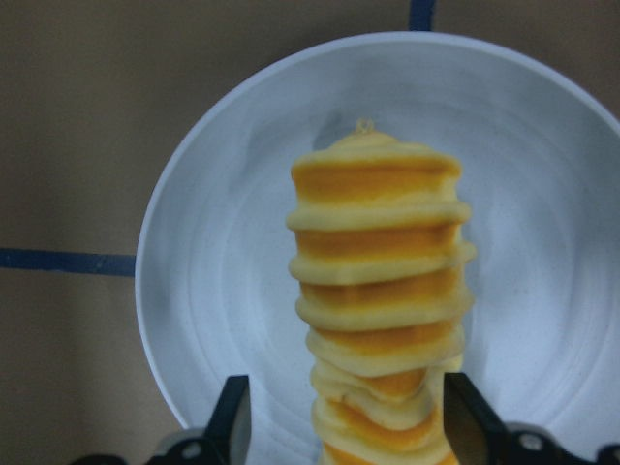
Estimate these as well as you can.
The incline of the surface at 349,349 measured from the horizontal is 17 degrees.
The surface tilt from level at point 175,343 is 51 degrees.
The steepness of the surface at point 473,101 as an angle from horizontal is 42 degrees.
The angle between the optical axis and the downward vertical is 16 degrees.
